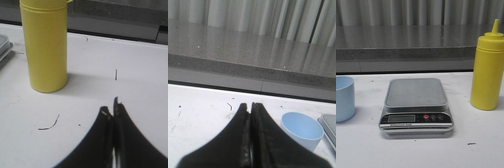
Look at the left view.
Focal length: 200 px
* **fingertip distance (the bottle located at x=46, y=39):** 0.199 m
